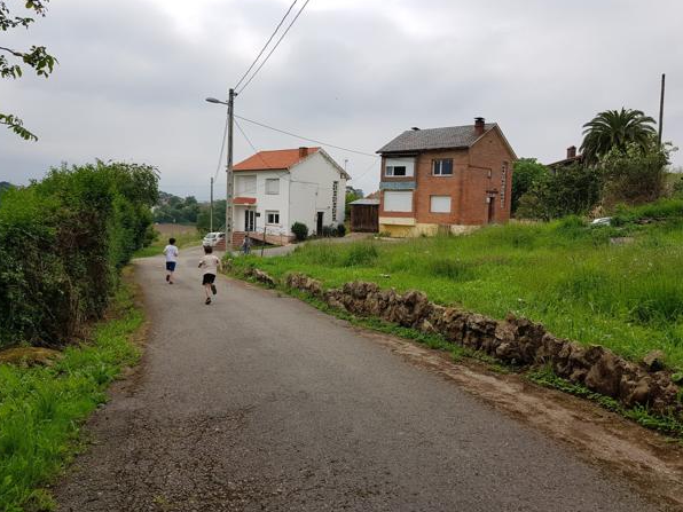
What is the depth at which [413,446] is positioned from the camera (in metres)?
4.59

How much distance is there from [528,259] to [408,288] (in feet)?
11.2

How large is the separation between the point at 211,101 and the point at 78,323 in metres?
16.9

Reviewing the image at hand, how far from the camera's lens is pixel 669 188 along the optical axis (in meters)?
22.6

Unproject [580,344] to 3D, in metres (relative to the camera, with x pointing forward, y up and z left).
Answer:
(6.28, -1.10, -2.96)

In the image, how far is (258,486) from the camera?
383 cm

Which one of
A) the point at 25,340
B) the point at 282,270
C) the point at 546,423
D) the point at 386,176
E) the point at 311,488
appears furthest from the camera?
the point at 386,176

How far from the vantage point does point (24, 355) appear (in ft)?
21.1

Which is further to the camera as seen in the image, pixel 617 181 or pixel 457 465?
pixel 617 181

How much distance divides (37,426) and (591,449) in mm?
4975

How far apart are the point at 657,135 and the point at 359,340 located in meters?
34.1

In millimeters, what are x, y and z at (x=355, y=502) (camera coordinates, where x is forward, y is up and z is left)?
(3632, -1764, -103)

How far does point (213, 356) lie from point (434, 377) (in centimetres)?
329

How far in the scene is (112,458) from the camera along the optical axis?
425 cm

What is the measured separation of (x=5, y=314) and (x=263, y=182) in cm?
3905

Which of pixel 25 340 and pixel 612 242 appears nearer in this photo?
pixel 25 340

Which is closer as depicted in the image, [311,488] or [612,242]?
[311,488]

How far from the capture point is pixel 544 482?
13.0ft

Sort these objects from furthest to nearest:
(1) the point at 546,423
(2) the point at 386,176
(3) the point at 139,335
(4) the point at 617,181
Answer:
1. (2) the point at 386,176
2. (4) the point at 617,181
3. (3) the point at 139,335
4. (1) the point at 546,423

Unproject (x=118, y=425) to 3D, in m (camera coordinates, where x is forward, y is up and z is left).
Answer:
(4.97, -1.65, 2.17)

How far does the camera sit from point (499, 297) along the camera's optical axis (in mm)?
8971

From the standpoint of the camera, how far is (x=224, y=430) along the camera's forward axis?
192 inches

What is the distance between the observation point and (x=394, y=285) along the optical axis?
1133cm
